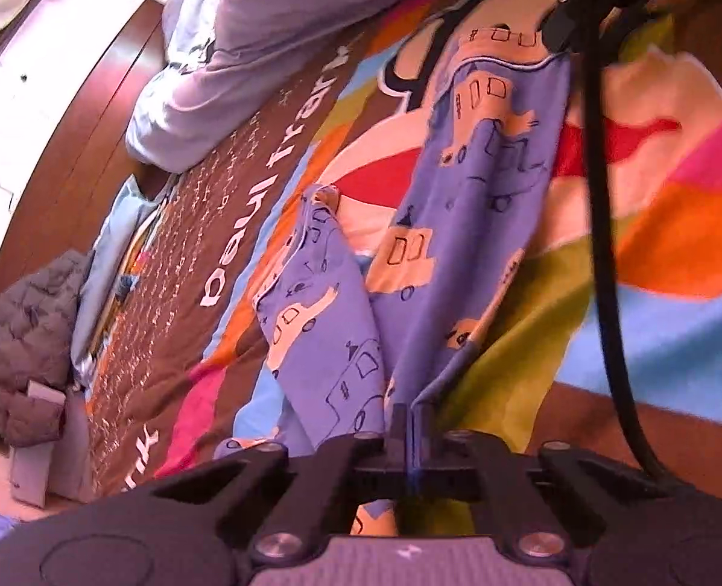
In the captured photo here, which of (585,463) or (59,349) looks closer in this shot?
(585,463)

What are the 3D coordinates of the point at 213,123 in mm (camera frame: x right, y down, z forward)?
(-317, -356, 862)

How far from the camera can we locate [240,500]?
7.5 centimetres

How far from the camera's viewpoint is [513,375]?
0.477ft

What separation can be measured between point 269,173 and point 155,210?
1003 mm

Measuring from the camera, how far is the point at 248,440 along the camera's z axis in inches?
11.01

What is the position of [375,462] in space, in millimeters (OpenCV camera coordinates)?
(3, 39, 97)

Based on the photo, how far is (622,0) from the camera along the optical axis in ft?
0.512

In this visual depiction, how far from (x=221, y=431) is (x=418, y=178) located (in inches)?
9.32

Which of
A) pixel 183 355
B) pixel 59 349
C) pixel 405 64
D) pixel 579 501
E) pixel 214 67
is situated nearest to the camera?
pixel 579 501

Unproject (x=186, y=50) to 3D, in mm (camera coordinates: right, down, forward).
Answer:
(-556, -738, 1154)

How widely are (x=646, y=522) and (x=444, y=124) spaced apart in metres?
0.242

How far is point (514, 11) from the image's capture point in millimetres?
264

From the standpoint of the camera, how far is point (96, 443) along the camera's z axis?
0.781 m

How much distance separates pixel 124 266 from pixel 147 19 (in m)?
1.111

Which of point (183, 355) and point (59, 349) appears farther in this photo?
point (59, 349)

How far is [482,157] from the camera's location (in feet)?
0.637

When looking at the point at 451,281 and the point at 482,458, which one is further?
the point at 451,281

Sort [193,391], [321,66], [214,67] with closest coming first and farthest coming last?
[193,391], [321,66], [214,67]

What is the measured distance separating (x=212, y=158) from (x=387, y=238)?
794 mm

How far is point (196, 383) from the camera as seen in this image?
419mm

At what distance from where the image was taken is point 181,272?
0.684m

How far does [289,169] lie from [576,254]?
1.209ft
